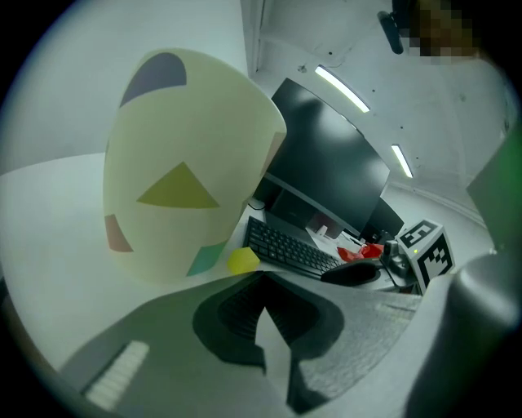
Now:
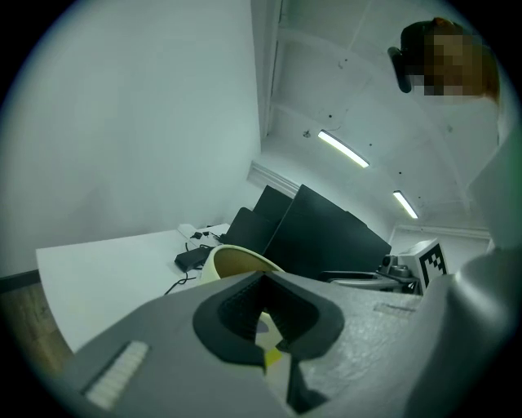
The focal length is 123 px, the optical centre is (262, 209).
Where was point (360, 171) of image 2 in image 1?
[359, 115]
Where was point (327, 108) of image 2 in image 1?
[327, 44]
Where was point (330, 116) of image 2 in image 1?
[331, 53]
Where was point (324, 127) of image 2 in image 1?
[322, 63]
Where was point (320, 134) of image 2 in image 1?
[317, 69]
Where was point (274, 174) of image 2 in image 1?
hidden
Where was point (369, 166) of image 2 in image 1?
[370, 112]
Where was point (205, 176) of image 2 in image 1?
hidden
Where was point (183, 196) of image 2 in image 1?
hidden
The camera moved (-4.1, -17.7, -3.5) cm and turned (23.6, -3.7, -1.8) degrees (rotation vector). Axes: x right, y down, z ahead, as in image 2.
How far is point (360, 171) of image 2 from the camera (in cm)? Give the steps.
Same point in image 1: (359, 115)
Lens distortion: too large to triangulate
Depth ≈ 273.0 cm
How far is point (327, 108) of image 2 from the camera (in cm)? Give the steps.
Same point in image 1: (327, 44)
Lens distortion: too large to triangulate
Depth ≈ 189.3 cm
